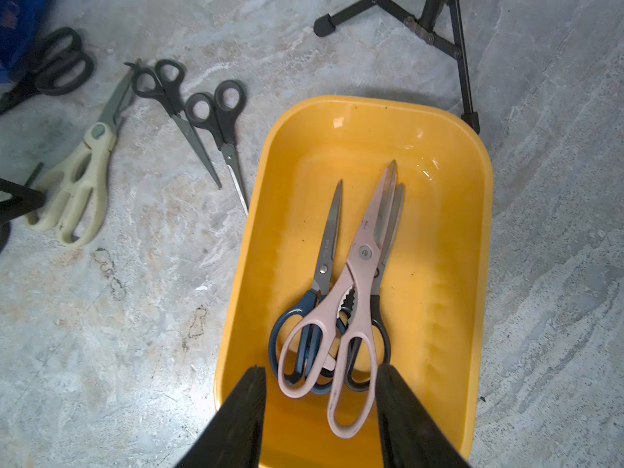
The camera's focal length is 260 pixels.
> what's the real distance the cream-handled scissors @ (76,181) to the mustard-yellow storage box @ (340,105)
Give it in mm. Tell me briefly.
Looks like 276 mm.
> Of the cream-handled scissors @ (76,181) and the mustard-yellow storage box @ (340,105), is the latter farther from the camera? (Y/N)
N
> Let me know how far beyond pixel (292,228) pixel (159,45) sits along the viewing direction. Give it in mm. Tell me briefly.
48 mm, approximately.
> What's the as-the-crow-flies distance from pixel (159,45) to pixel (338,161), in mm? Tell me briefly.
That's roughly 239 mm.
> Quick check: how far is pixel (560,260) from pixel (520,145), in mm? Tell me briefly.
Straight line: 104 mm.
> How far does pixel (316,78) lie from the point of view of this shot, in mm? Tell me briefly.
273 mm.
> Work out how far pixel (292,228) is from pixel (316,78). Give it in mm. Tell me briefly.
About 151 mm apart.
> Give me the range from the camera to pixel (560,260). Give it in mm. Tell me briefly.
231 mm or so.
